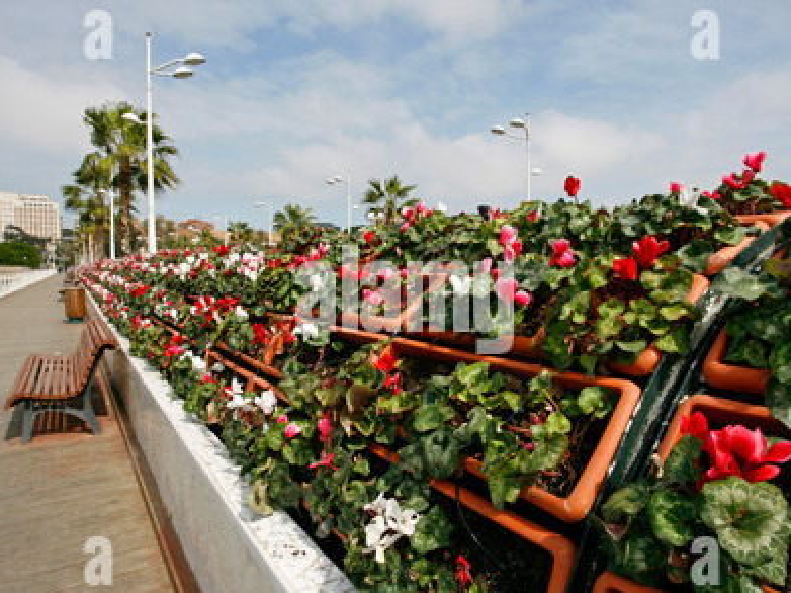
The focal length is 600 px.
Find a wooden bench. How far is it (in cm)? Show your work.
Position in the image: (61, 379)
Opposite edges: (23, 417), (110, 332)
Apparent span = √((110 − 23)² + (417 − 332)²) = 122 px
Real span ≈ 85.6 cm
Distance from the camera = focal length × real span ÷ apparent span = 600 × 85.6 ÷ 122 = 421.0 cm
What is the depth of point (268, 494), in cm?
182.0
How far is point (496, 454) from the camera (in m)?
1.21
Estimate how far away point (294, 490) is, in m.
1.80
